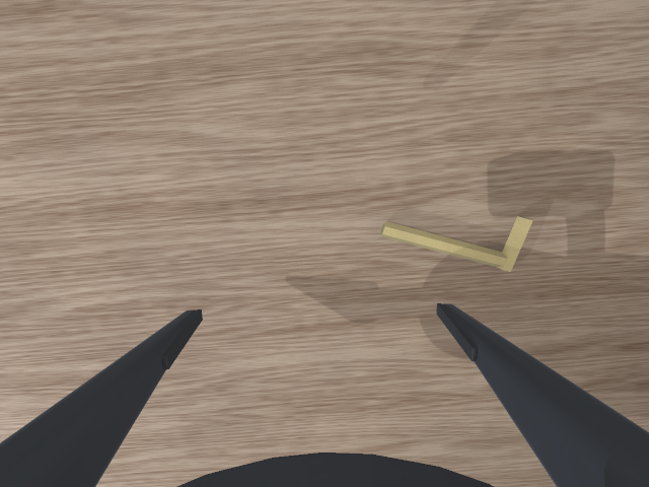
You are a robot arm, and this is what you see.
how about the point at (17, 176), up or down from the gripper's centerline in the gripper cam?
up
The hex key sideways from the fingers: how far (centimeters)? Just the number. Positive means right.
7.5
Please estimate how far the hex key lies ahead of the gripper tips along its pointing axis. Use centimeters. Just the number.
5.1
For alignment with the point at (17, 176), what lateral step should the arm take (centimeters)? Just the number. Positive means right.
-15.4
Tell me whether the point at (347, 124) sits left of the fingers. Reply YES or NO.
NO
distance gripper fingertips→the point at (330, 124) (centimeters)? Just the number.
9.3
